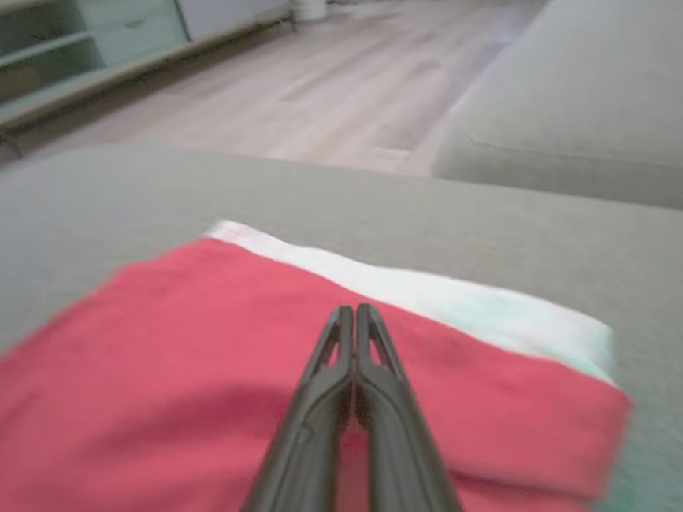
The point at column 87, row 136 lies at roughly 64.2 inches from the camera.
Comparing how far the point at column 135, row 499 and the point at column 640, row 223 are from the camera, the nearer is the point at column 135, row 499.
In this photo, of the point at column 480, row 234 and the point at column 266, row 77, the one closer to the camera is the point at column 480, row 234.
